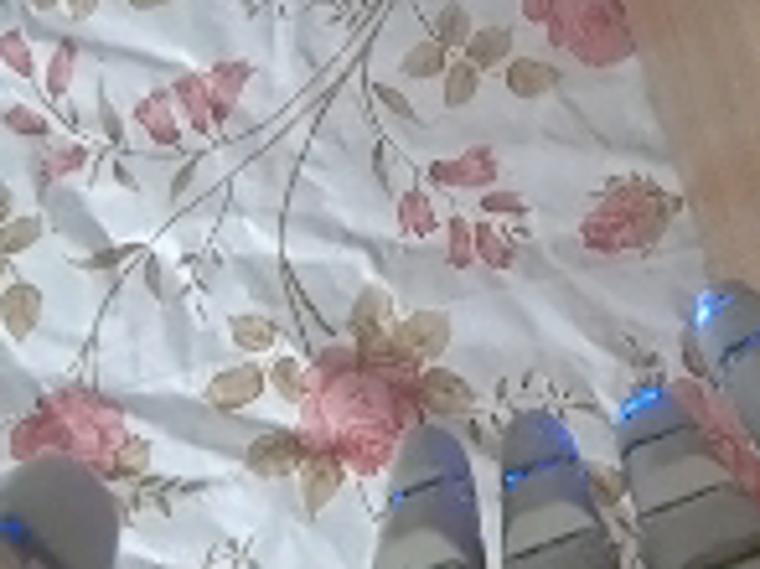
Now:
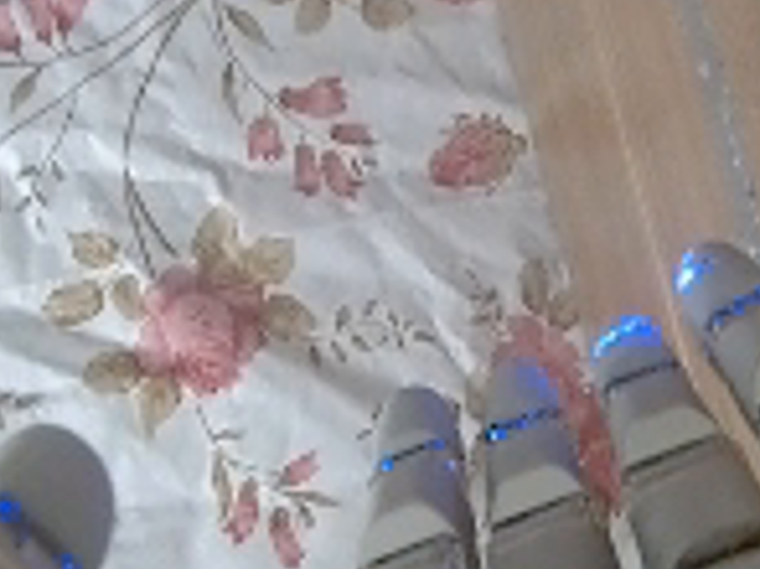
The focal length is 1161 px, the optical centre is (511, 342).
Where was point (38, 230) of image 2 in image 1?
[199, 316]
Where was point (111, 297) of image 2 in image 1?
[271, 379]
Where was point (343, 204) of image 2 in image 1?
[497, 274]
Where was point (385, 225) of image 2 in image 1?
[540, 293]
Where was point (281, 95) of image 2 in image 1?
[432, 169]
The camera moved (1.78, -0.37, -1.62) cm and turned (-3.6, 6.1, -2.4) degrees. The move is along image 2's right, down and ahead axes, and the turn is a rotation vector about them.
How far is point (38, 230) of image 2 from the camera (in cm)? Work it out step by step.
Same point in image 1: (199, 316)
Lens distortion: small, but non-square pixels can throw off triangulation
Depth by eye ≈ 51.1 cm
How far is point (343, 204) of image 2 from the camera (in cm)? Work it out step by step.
Same point in image 1: (497, 274)
Lens distortion: small, but non-square pixels can throw off triangulation
Depth by eye ≈ 53.1 cm
